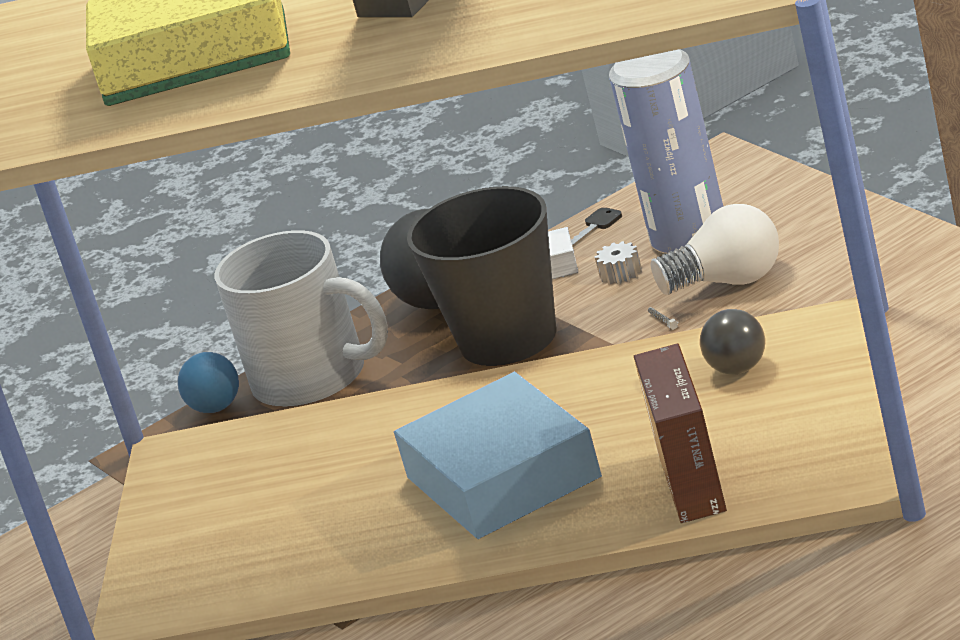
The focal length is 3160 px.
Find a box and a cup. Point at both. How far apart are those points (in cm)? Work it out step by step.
Box: at (497, 454), depth ≈ 184.0 cm
Cup: at (490, 271), depth ≈ 197.4 cm
Difference in the image plane ≈ 10.9 cm
Depth difference = 197.4 - 184.0 = 13.4 cm
Total distance = √(difference in the image plane² + depth difference²) = √(10.9² + 13.4²) = 17.3 cm
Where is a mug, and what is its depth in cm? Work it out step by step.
Pixel: (295, 318)
Edges: (278, 232), (331, 394)
Size in pixels = √((331 - 278)² + (394 - 232)²) = 170 px
Physical size ≈ 11.3 cm
Distance from the camera = focal length × physical size / size in pixels = 3160 × 11.3 / 170 = 210.0 cm
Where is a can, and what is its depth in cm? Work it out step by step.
Pixel: (666, 146)
Edges: (630, 160), (708, 142)
Size in pixels = √((708 - 630)² + (160 - 142)²) = 80 px
Physical size ≈ 5.2 cm
Distance from the camera = focal length × physical size / size in pixels = 3160 × 5.2 / 80 = 205.4 cm
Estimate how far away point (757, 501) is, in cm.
179.8
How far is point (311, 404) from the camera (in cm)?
201.2
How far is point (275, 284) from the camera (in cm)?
207.8
